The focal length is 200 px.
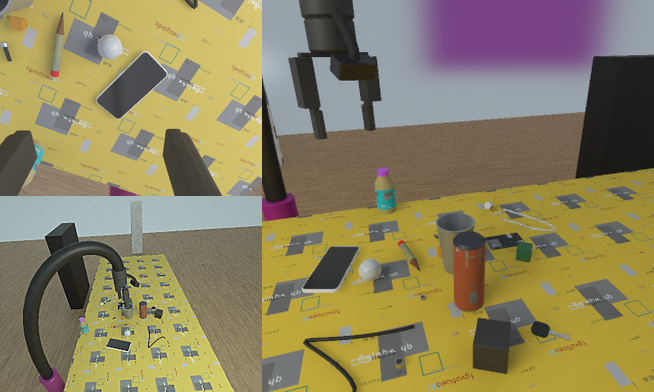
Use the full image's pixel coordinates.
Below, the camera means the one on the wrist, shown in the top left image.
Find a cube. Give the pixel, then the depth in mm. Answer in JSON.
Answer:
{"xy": [18, 23], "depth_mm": 324}

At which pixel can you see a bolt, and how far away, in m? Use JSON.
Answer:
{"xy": [5, 50], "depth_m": 0.346}

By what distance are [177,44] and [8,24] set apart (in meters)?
0.305

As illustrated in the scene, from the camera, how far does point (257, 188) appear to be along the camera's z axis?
5.213ft

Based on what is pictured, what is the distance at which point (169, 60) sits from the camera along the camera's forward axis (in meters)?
0.390

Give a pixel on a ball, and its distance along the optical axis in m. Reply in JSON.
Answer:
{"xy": [109, 47], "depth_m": 0.328}

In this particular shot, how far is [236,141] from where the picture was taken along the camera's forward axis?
486 millimetres

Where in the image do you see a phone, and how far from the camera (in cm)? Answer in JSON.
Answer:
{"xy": [131, 85], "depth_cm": 39.6}

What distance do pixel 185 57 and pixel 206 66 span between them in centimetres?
4.9

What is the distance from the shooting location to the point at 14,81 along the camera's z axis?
0.381 m

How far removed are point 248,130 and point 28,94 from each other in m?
0.503

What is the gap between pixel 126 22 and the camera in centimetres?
35.4

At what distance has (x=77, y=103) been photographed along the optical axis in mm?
411

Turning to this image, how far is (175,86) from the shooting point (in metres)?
0.413

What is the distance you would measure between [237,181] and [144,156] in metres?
0.278

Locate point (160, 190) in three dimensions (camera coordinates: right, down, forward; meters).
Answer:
(0.081, 0.253, 0.537)

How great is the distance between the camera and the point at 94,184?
1439 millimetres

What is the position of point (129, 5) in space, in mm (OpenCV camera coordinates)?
(-3, -160, 344)

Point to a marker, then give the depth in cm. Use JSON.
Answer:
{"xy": [57, 49], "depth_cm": 34.8}
